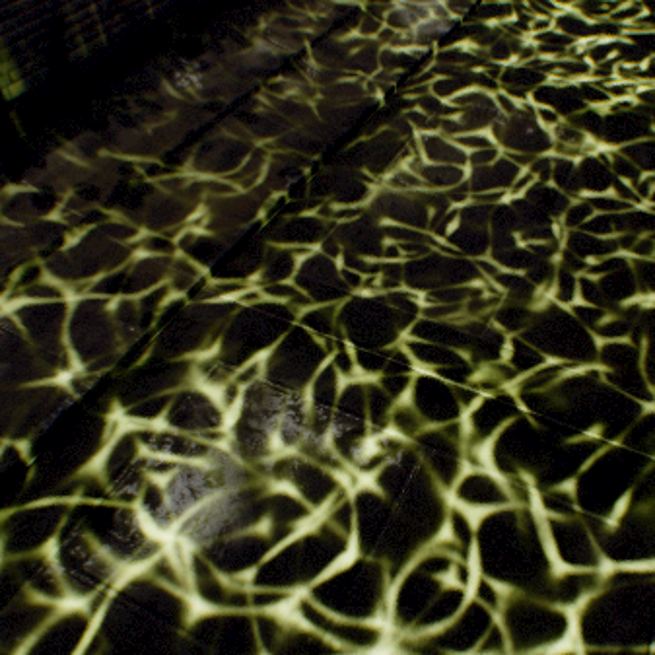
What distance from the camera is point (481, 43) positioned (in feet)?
30.1

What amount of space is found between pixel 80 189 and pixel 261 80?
2680 mm

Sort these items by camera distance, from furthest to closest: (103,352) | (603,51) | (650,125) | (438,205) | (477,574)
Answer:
(603,51), (650,125), (438,205), (103,352), (477,574)

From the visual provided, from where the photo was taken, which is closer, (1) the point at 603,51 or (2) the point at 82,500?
(2) the point at 82,500

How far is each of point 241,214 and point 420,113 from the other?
294 cm

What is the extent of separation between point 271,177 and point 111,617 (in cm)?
450

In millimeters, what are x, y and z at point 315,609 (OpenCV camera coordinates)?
(-65, 1864, 4013)

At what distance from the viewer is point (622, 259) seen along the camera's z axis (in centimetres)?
610

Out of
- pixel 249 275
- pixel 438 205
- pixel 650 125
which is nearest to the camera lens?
pixel 249 275

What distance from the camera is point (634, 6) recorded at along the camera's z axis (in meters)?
10.2

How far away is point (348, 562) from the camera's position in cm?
421

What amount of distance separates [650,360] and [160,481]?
4166 millimetres

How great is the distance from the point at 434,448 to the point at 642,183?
446 cm

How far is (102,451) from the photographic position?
4.79 m

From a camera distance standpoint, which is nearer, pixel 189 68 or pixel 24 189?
pixel 24 189

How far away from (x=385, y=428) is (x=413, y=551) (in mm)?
974

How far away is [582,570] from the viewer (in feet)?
13.0

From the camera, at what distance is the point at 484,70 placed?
8558 mm

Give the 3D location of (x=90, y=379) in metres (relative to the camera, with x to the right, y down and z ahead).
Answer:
(-1.83, 0.43, 5.14)

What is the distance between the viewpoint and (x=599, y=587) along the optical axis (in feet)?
12.7

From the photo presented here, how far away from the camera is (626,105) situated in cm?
777

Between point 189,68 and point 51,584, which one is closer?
point 51,584

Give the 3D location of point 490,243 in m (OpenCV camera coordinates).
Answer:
(1.72, -0.86, 6.39)
